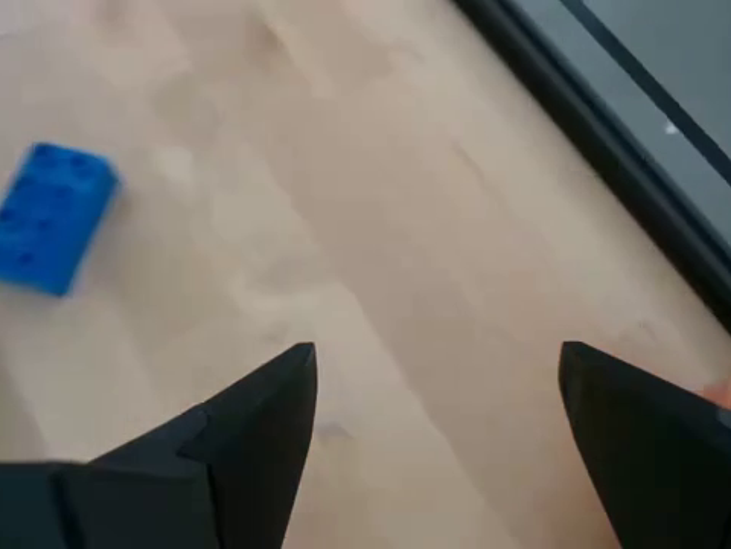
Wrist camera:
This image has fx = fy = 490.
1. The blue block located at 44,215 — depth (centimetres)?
20.2 centimetres
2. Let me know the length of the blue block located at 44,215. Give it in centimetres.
6.2 centimetres
